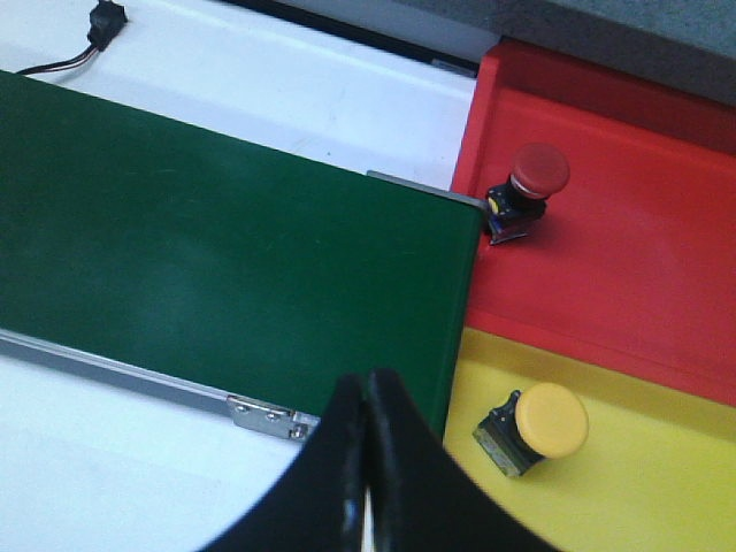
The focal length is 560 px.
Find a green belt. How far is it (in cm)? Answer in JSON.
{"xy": [206, 253], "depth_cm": 31.3}
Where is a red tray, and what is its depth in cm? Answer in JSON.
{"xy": [645, 242], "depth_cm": 43.3}
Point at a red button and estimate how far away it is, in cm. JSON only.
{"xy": [529, 185], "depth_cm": 35.3}
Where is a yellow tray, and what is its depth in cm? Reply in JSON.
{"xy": [645, 482], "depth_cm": 35.6}
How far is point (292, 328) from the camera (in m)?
0.302
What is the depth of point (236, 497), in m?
0.328
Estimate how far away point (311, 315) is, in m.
0.306
